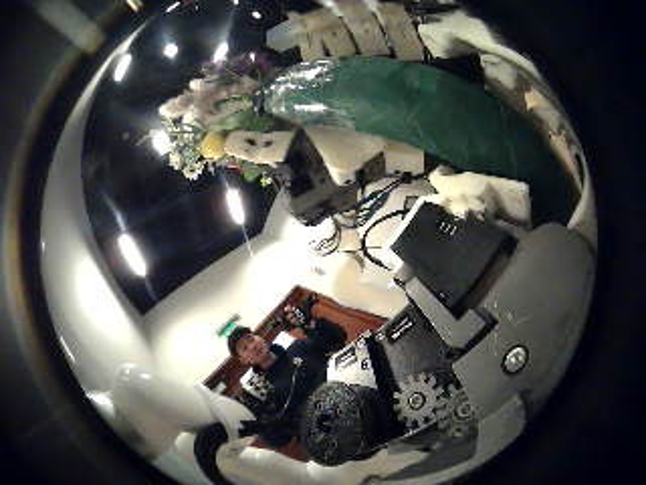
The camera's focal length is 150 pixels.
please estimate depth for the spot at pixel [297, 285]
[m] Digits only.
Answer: 2.26
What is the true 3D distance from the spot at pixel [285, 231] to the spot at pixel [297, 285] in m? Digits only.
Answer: 1.31
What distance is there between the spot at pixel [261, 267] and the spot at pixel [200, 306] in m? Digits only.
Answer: 1.22
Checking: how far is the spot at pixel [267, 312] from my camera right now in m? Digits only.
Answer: 1.95
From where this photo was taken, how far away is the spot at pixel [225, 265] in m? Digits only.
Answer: 2.68
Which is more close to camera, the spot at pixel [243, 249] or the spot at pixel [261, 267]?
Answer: spot at pixel [261, 267]
